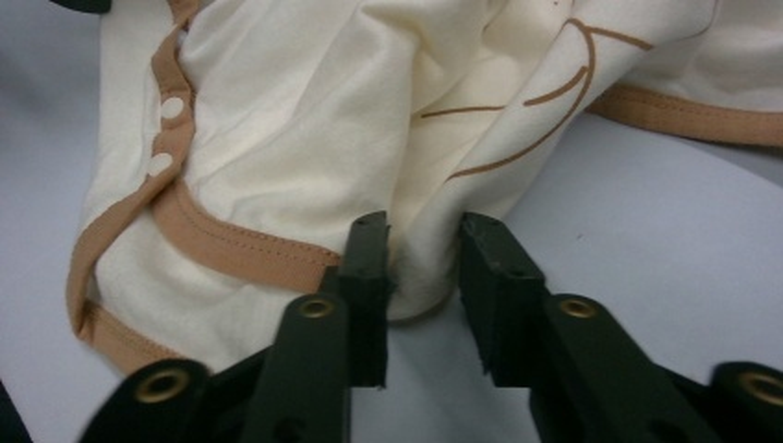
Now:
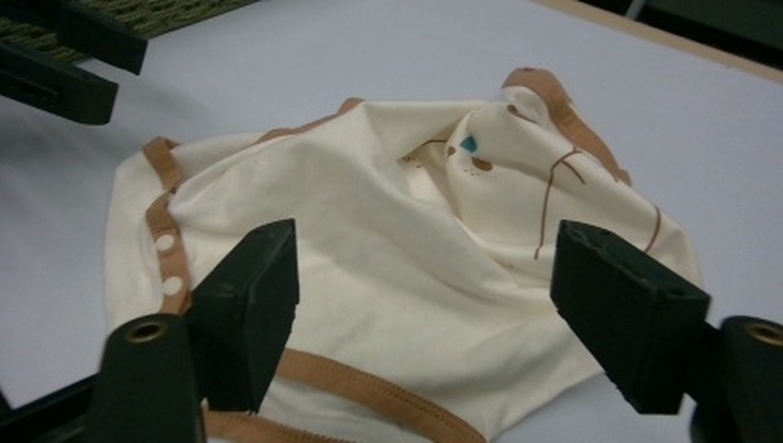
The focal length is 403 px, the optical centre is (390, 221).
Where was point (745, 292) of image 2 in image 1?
out of view
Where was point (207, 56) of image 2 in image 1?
out of view
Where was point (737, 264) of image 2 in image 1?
out of view
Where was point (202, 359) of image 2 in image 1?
on the gripper
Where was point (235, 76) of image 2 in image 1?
out of view
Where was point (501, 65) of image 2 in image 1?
out of view
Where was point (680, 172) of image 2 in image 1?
out of view
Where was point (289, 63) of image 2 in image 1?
out of view
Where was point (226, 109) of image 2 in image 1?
out of view
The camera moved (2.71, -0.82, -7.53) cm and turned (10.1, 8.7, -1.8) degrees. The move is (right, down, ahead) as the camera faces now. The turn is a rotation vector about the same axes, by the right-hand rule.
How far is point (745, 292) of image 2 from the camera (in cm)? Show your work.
Match in image 1: out of view, so can't triangulate
Estimated depth ~ 20.8 cm
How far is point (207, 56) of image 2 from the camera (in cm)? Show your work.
Match in image 1: out of view, so can't triangulate
Estimated depth ~ 31.7 cm
